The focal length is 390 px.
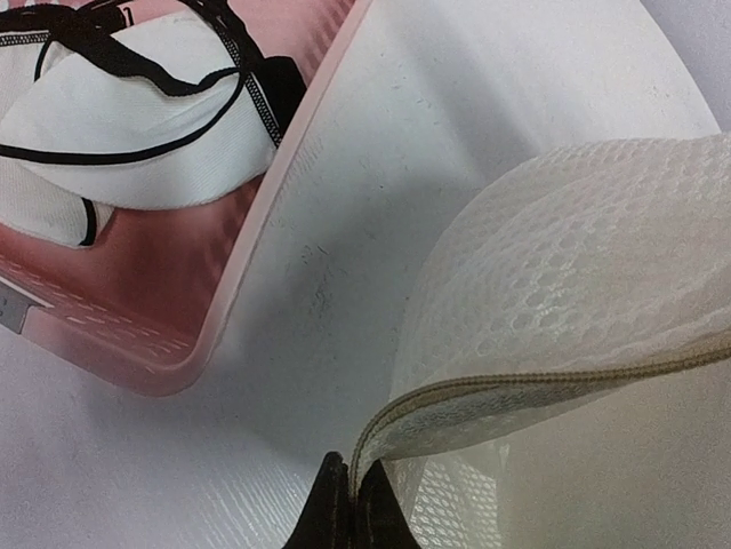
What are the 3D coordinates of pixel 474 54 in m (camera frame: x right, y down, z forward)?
(0.090, -0.162, 0.257)

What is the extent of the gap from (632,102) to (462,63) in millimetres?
203

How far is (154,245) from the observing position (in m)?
0.183

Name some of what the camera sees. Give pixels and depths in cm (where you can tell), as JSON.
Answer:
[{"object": "laundry bag", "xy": [571, 275]}, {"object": "bra", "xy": [126, 126], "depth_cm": 16.0}]

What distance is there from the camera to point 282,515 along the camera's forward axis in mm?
173

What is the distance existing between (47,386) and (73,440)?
3.3 cm

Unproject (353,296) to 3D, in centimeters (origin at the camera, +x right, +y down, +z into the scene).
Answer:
(-0.1, 1.5, 20.3)

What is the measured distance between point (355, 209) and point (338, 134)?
4.8cm

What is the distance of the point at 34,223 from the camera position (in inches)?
5.24

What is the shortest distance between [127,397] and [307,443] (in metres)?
0.096

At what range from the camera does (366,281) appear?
0.205 meters

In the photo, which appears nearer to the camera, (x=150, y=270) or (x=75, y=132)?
(x=75, y=132)

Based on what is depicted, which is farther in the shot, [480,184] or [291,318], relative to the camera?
[480,184]

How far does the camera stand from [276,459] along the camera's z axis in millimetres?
178

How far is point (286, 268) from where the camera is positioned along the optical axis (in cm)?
19.8

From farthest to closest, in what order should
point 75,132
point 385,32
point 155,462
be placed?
point 385,32, point 155,462, point 75,132

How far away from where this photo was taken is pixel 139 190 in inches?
5.83

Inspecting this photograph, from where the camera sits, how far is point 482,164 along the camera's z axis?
23.6 centimetres
